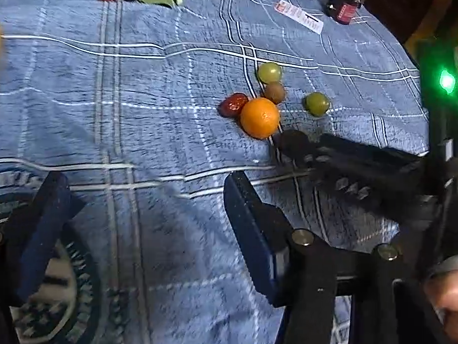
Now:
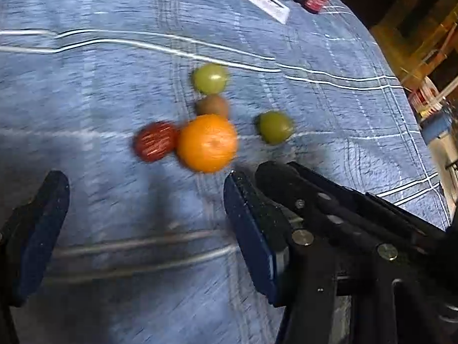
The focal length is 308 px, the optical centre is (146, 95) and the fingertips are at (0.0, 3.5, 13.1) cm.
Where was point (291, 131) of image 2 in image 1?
[329, 106]
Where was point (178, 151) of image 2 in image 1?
[241, 121]
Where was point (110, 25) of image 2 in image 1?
[196, 39]
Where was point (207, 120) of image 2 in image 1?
[258, 102]
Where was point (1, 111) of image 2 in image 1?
[134, 93]
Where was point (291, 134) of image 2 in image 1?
[329, 108]
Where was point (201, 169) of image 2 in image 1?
[256, 134]
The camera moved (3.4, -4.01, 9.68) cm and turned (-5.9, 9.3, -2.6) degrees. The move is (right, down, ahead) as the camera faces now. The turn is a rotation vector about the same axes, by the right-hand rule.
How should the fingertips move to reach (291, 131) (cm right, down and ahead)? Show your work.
Same point in image 1: (329, 106)
Lens distortion: noticeable, but triangulation still works here
With the camera's turn undone = (329, 106) rotated by (5.9, -9.3, 2.6) degrees = (267, 81)
Disparity in y = 81 - 131 = -50 px
Pixels from centre = 81 - 95 = -14 px
Depth = (focal length * move down - pixels from centre * move ahead) / disparity = (308 * (-4.01) - (-14) * 9.68) / (-50) = (-1235.08 - (-135.52)) / (-50) = -1099.56 / (-50) = 22.0 cm
Right of the camera: about 11.3 cm
Down from the camera: about 2.8 cm
Offset = (right, down, depth) - fingertips = (11.3, 2.8, 22.0) - (0.0, 3.5, 13.1) = (11.3, -0.7, 8.9) cm
Between the fingers? no
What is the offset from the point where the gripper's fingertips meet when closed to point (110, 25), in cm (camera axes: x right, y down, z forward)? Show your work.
Same point in image 1: (196, 39)
Lens distortion: too large to triangulate
Depth by eye: about 24.1 cm
Right of the camera = (x - centre x) * depth / focal length = (110 - 146) * 24.1 / 308 = -2.8 cm
Down from the camera = (y - centre y) * depth / focal length = (25 - 95) * 24.1 / 308 = -5.5 cm
Offset = (right, down, depth) - fingertips = (-2.8, -5.5, 24.1) - (0.0, 3.5, 13.1) = (-2.8, -9.0, 11.0) cm
Between the fingers? no
